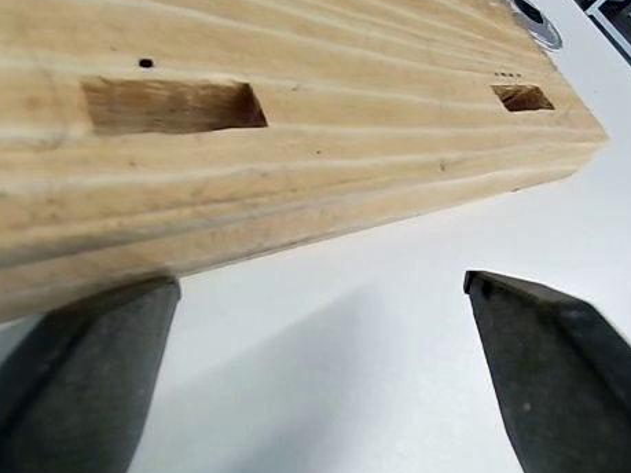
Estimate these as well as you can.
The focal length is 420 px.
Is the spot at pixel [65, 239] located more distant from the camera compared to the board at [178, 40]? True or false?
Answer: false
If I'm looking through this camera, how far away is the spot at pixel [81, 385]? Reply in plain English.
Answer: From the look of it, the spot at pixel [81, 385] is 6.4 centimetres from the camera.
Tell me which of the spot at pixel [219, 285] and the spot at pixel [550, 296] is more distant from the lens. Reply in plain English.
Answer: Of the spot at pixel [219, 285] and the spot at pixel [550, 296], the more distant from the viewpoint is the spot at pixel [219, 285].
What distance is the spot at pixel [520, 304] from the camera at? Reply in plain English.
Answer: The camera is separated from the spot at pixel [520, 304] by 7.6 centimetres.
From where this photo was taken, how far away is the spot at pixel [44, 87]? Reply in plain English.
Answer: The spot at pixel [44, 87] sits 7.8 centimetres from the camera.
